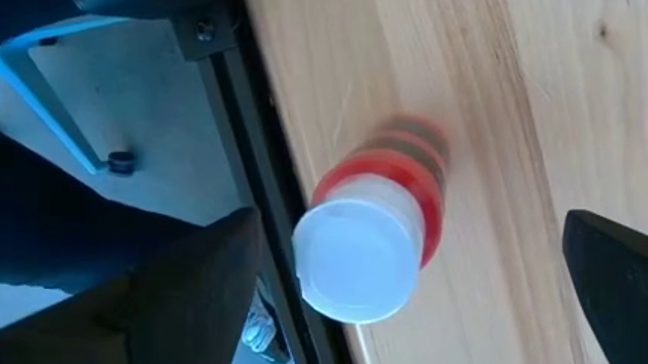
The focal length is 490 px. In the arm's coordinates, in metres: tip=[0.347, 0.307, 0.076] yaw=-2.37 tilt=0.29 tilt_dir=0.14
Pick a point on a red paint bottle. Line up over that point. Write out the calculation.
Red paint bottle: at (367, 233)
Where the gripper would land: (419, 230)
Offset right in the picture ≈ -0.009 m
Offset up in the picture ≈ 0.004 m
Picture right, in the arm's axes = (cos(yaw), sin(yaw)) = (cos(-2.37), sin(-2.37)) = (-0.717, -0.697)
Picture up, in the arm's axes = (-sin(yaw), cos(yaw)) = (0.697, -0.717)
Move = offset right × picture right + offset up × picture up = -0.009 × (-0.717, -0.697) + 0.004 × (0.697, -0.717) = (0.009, 0.003) m
Target = tip + move = (0.347, 0.307) + (0.009, 0.003) = (0.356, 0.310) m
Length of the move = √(0.009² + 0.003²) = 0.009 m
Lined up already (within 0.02 m)? 0.009 < 0.02, so yes
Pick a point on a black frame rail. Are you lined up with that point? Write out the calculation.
Black frame rail: at (271, 182)
Where the gripper would land: (419, 230)
Offset right in the picture ≈ -0.073 m
Offset up in the picture ≈ -0.014 m (measured in the arm's xy plane; from this camera angle, the point appears above the landing spot)
Picture right, in the arm's axes = (cos(yaw), sin(yaw)) = (cos(-2.37), sin(-2.37)) = (-0.717, -0.697)
Picture up, in the arm's axes = (-sin(yaw), cos(yaw)) = (0.697, -0.717)
Move = offset right × picture right + offset up × picture up = -0.073 × (-0.717, -0.697) + (-0.014) × (0.697, -0.717) = (0.043, 0.061) m
Target = tip + move = (0.347, 0.307) + (0.043, 0.061) = (0.390, 0.368) m
Length of the move = √(0.043² + 0.061²) = 0.075 m
Lined up (within 0.02 m)? 0.075 ≥ 0.02, so no
